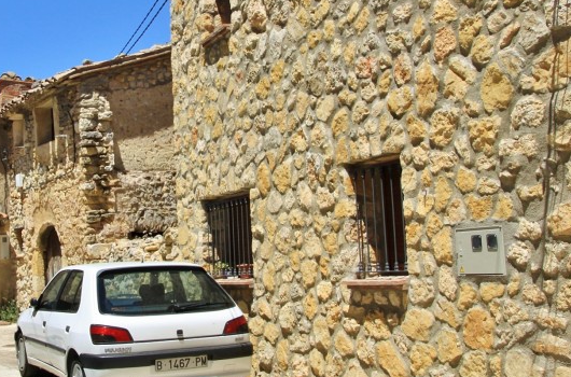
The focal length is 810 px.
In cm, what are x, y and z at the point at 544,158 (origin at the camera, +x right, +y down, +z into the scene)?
(152, -19, 505)

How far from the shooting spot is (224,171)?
883cm

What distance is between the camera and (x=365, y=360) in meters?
6.57

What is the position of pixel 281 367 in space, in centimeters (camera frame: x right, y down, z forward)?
(-5, 166, 776)

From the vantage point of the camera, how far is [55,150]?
16.6 meters

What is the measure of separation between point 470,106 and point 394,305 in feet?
5.34

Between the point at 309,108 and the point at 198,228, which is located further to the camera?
the point at 198,228

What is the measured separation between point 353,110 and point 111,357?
2.89 meters

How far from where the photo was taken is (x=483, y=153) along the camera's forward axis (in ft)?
17.9

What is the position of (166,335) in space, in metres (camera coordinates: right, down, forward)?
(-1.02, 1.26, 7.00)

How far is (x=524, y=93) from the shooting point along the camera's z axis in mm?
5173

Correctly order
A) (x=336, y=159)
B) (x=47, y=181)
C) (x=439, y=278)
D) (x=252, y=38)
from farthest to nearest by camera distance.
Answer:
(x=47, y=181) → (x=252, y=38) → (x=336, y=159) → (x=439, y=278)

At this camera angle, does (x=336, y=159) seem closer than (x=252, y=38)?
Yes

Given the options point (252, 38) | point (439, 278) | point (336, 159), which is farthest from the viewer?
point (252, 38)

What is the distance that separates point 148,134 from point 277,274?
332 inches

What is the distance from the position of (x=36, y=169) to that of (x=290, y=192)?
11.7 m

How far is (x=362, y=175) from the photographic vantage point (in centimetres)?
684

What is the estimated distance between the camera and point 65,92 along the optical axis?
15.8 metres

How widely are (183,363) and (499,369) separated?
2798mm

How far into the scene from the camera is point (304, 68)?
733 centimetres

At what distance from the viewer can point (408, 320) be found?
6.11 metres

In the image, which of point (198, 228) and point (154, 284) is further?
point (198, 228)

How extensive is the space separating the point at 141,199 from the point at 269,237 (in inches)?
305
